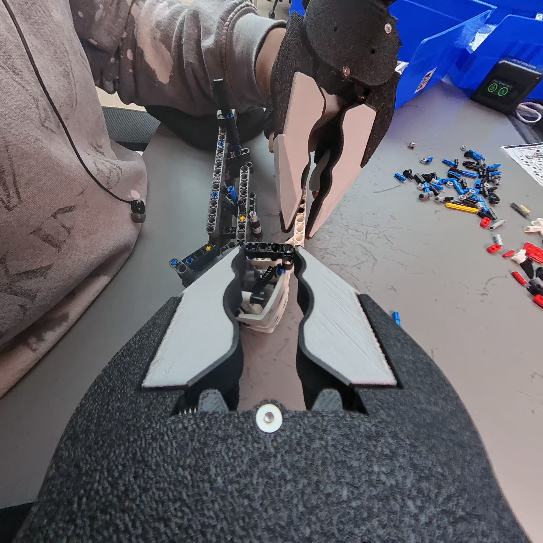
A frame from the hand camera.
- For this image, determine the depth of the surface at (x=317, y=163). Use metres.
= 0.210
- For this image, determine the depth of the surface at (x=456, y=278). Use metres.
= 0.237
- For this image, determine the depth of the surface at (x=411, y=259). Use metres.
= 0.244
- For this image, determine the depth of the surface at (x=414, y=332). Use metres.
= 0.205
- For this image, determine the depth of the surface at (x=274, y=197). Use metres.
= 0.272
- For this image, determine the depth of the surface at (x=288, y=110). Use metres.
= 0.151
